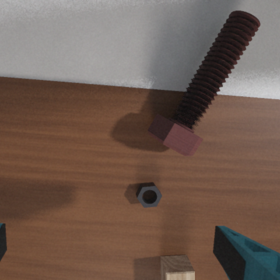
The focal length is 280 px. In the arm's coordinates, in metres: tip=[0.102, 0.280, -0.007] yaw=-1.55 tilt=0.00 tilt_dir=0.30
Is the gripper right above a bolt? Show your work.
Bolt: pixel (205, 84)
Spot straight below the gripper: (108, 184)
Gap right in the picture ≈ 0.060 m
Gap up in the picture ≈ 0.075 m
Picture right, in the arm's axes = (cos(yaw), sin(yaw)) = (cos(-1.55), sin(-1.55)) = (0.021, -1.000)
Picture up, in the arm's axes = (-sin(yaw), cos(yaw)) = (1.000, 0.021)
Move = gap right × picture right + gap up × picture up = 0.060 × (0.021, -1.000) + 0.075 × (1.000, 0.021) = (0.076, -0.058) m
Target = tip + move = (0.102, 0.280) + (0.076, -0.058) = (0.178, 0.222) m
Length of the move = √(0.076² + (-0.058)²) = 0.096 m
Lined up (within 0.02 m)? 0.096 ≥ 0.02, so no
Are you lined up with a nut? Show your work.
Nut: pixel (150, 201)
Spot straight below the gripper: (108, 184)
Gap right in the picture ≈ 0.032 m
Gap up in the picture ≈ -0.011 m
Picture right, in the arm's axes = (cos(yaw), sin(yaw)) = (cos(-1.55), sin(-1.55)) = (0.021, -1.000)
Picture up, in the arm's axes = (-sin(yaw), cos(yaw)) = (1.000, 0.021)
Move = gap right × picture right + gap up × picture up = 0.032 × (0.021, -1.000) + (-0.011) × (1.000, 0.021) = (-0.010, -0.032) m
Target = tip + move = (0.102, 0.280) + (-0.010, -0.032) = (0.092, 0.248) m
Length of the move = √((-0.010)² + (-0.032)²) = 0.034 m
Lined up (within 0.02 m)? 0.034 ≥ 0.02, so no
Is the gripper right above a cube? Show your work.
Cube: pixel (176, 267)
Spot straight below the gripper: (108, 184)
Gap right in the picture ≈ 0.052 m
Gap up in the picture ≈ -0.058 m
Picture right, in the arm's axes = (cos(yaw), sin(yaw)) = (cos(-1.55), sin(-1.55)) = (0.021, -1.000)
Picture up, in the arm's axes = (-sin(yaw), cos(yaw)) = (1.000, 0.021)
Move = gap right × picture right + gap up × picture up = 0.052 × (0.021, -1.000) + (-0.058) × (1.000, 0.021) = (-0.057, -0.053) m
Target = tip + move = (0.102, 0.280) + (-0.057, -0.053) = (0.045, 0.227) m
Length of the move = √((-0.057)² + (-0.053)²) = 0.078 m
Lined up (within 0.02 m)? 0.078 ≥ 0.02, so no
